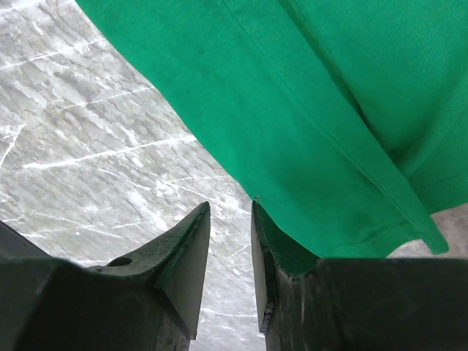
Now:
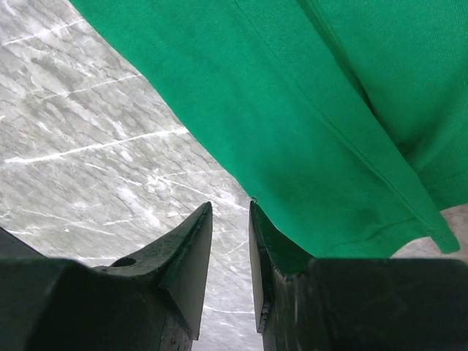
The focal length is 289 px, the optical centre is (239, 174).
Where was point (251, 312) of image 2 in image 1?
[254, 316]
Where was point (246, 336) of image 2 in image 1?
[247, 340]
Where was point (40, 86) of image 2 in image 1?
[60, 97]
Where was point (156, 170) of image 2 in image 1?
[165, 175]
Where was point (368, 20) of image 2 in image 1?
[359, 40]
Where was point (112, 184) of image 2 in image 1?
[122, 189]
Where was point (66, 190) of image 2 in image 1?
[78, 194]
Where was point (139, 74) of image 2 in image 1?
[152, 87]
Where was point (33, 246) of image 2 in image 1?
[43, 249]
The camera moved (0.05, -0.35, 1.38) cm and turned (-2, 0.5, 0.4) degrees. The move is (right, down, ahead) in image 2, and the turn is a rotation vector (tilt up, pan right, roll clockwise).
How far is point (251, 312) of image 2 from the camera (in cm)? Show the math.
Match in image 1: (254, 316)
Lens distortion: small
Without the rotation = (254, 316) rotated by (2, -0.5, -0.4) degrees = (252, 304)
Parallax in y = 304 − 312 = -8 px, too small to triangulate
Estimated depth ≈ 31.7 cm
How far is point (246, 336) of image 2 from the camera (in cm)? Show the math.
Match in image 1: (247, 340)
Lens distortion: small
Without the rotation = (247, 340) rotated by (2, -0.5, -0.4) degrees = (245, 327)
Parallax in y = 327 − 336 = -9 px, too small to triangulate
Estimated depth ≈ 35.7 cm
